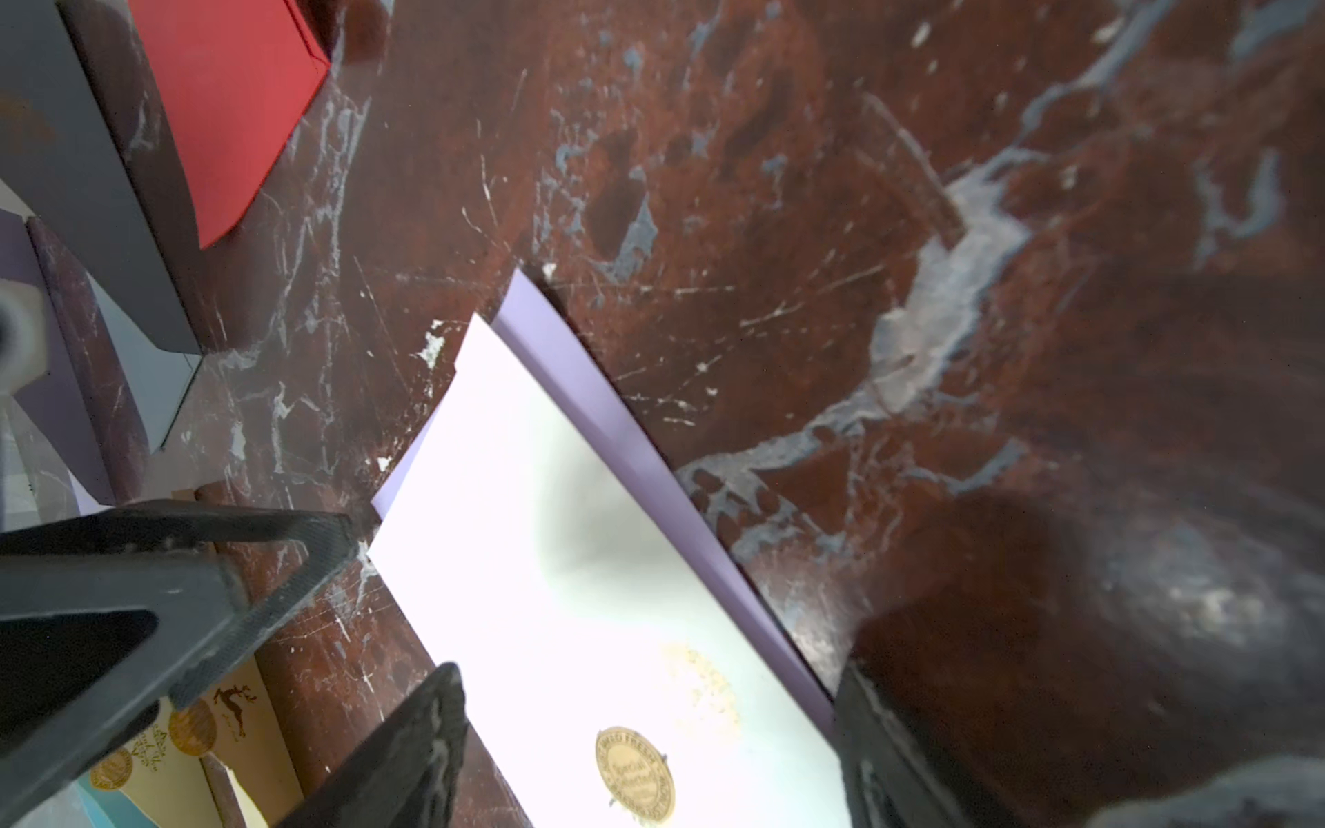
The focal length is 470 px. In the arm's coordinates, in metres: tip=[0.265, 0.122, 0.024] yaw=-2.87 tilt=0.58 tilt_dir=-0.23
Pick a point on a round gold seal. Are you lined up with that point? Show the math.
Round gold seal: pixel (635, 780)
Where the gripper would land: (688, 633)
Gap right in the picture ~ -0.014 m
Gap up in the picture ~ -0.046 m
Picture right, in the arm's axes = (cos(yaw), sin(yaw)) = (cos(-2.87), sin(-2.87)) = (-0.963, -0.268)
Picture up, in the arm's axes = (-sin(yaw), cos(yaw)) = (0.268, -0.963)
Move = gap right * picture right + gap up * picture up = -0.014 * (-0.963, -0.268) + (-0.046) * (0.268, -0.963) = (0.001, 0.048) m
Target = tip + move = (0.265, 0.122) + (0.001, 0.048) = (0.266, 0.170) m
Distance to move = sqrt(0.001**2 + 0.048**2) = 0.048 m
Lined up (within 0.02 m)? 0.048 >= 0.02, so no
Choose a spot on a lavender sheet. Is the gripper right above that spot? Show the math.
Lavender sheet: pixel (574, 359)
Where the gripper would land: (688, 633)
Gap right in the picture ~ -0.034 m
Gap up in the picture ~ 0.058 m
Picture right, in the arm's axes = (cos(yaw), sin(yaw)) = (cos(-2.87), sin(-2.87)) = (-0.963, -0.268)
Picture up, in the arm's axes = (-sin(yaw), cos(yaw)) = (0.268, -0.963)
Move = gap right * picture right + gap up * picture up = -0.034 * (-0.963, -0.268) + 0.058 * (0.268, -0.963) = (0.048, -0.047) m
Target = tip + move = (0.265, 0.122) + (0.048, -0.047) = (0.313, 0.075) m
Distance to move = sqrt(0.048**2 + (-0.047)**2) = 0.067 m
Lined up (within 0.02 m)? 0.067 >= 0.02, so no
